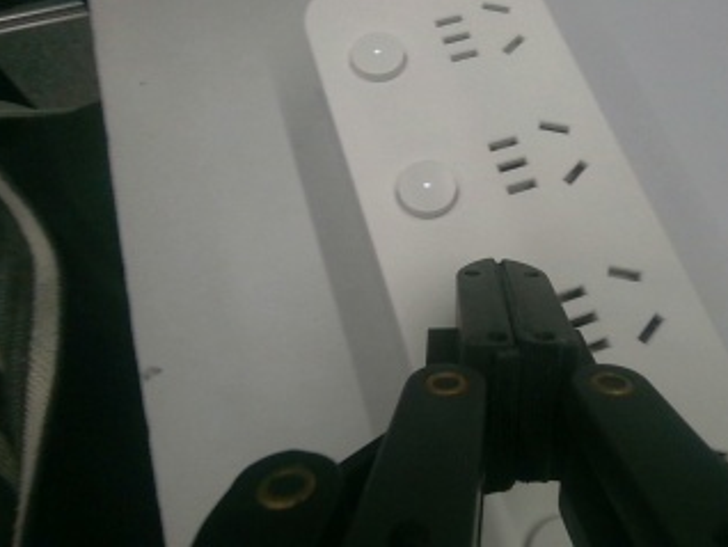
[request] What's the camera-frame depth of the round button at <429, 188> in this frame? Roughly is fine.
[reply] About 5 in
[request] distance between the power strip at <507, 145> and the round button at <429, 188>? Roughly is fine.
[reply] About 1 in
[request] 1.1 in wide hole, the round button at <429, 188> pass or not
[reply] Yes
